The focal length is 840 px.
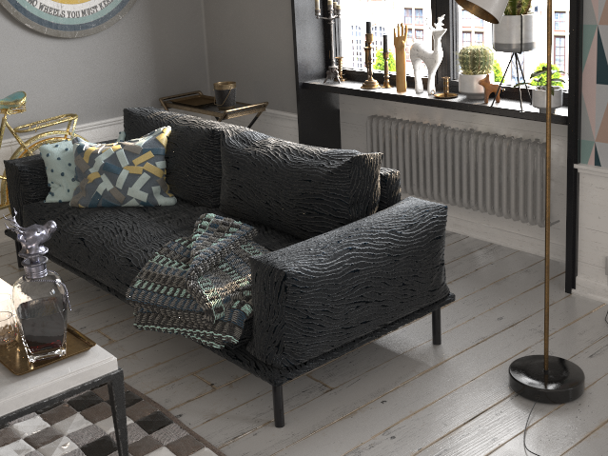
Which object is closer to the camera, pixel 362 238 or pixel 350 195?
pixel 362 238

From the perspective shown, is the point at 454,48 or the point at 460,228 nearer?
the point at 454,48

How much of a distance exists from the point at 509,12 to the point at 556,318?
134cm

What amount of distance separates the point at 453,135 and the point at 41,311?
2.70 meters

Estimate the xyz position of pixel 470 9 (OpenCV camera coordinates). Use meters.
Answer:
(0.54, -0.71, 2.70)

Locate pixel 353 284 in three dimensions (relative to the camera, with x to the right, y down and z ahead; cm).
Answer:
(17, 19, 292)

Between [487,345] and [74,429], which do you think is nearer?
[74,429]

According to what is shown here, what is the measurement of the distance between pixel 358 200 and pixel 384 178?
0.53 feet

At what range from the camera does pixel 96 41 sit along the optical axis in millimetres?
5020

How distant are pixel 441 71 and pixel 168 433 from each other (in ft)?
7.99

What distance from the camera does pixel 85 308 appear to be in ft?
12.9

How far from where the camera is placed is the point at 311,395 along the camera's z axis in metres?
3.14

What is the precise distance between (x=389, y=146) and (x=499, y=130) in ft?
2.28

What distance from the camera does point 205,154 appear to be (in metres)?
3.91

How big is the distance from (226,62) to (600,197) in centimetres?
268

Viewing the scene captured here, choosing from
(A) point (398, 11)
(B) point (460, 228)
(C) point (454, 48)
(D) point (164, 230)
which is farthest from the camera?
(A) point (398, 11)

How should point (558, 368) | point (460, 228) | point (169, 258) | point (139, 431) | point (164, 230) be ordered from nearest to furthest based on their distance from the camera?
point (139, 431) → point (558, 368) → point (169, 258) → point (164, 230) → point (460, 228)

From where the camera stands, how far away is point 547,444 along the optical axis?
2.80 meters

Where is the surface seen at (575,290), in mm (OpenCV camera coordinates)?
(1202, 272, 3851)

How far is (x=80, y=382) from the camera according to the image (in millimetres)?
2327

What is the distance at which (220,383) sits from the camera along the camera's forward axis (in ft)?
10.7

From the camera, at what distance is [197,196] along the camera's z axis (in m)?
3.99

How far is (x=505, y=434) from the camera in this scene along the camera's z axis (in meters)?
2.86
